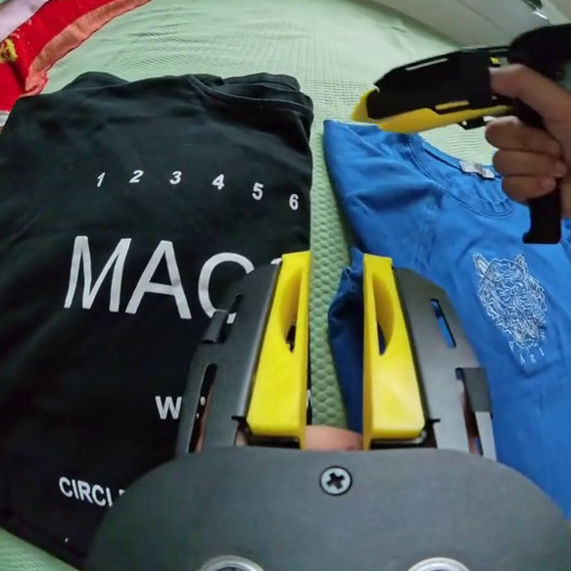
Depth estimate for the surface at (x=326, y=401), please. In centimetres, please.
about 19.6 centimetres
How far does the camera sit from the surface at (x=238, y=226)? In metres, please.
about 0.186 metres
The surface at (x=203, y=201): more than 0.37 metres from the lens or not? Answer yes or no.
no
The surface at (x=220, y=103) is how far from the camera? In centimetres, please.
about 21.5 centimetres
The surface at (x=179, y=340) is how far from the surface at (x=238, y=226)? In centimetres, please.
about 8.3 centimetres
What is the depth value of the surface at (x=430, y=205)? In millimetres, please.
about 280 millimetres
